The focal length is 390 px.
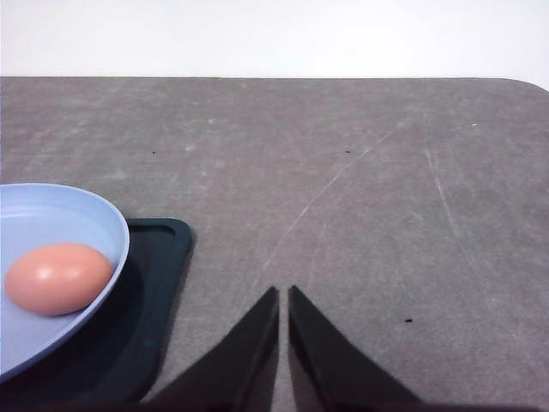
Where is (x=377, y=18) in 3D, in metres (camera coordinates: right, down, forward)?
(0.155, -0.304, 0.636)

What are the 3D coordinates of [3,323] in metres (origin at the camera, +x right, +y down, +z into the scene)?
(-0.176, 0.075, 0.246)

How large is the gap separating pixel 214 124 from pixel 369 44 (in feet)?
1.056

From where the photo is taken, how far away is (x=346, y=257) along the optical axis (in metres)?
0.310

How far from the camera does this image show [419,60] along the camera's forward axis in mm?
675

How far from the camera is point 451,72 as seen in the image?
68.7 cm

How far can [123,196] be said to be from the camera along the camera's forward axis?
373 millimetres

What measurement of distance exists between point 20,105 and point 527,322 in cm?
66.1

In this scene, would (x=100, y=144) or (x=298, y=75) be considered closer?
(x=100, y=144)

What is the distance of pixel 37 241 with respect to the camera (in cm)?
30.5

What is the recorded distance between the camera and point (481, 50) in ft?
2.183

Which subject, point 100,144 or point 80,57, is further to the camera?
point 80,57

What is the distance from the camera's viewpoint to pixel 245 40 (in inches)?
25.72

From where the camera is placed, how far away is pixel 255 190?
0.388 meters

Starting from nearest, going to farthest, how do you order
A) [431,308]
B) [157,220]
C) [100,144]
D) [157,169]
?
[431,308] < [157,220] < [157,169] < [100,144]

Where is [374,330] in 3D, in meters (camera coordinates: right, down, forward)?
(0.060, 0.081, 0.253)

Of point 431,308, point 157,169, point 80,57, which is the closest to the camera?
point 431,308

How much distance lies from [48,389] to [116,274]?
0.070 metres

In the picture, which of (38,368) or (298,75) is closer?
(38,368)

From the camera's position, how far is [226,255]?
30.9 centimetres

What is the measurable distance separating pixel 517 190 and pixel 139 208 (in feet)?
1.219

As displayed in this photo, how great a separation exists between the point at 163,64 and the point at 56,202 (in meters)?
0.424

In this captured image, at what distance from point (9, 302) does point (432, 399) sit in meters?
0.271
